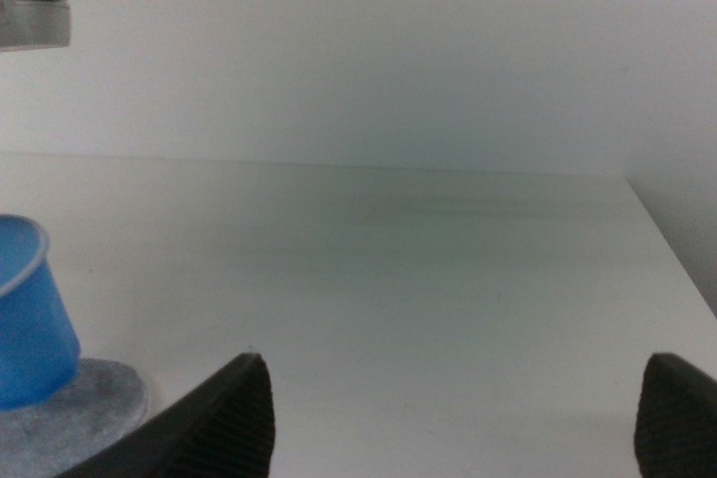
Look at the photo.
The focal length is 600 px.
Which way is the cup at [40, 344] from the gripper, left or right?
Left
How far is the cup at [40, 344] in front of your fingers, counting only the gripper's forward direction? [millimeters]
171mm
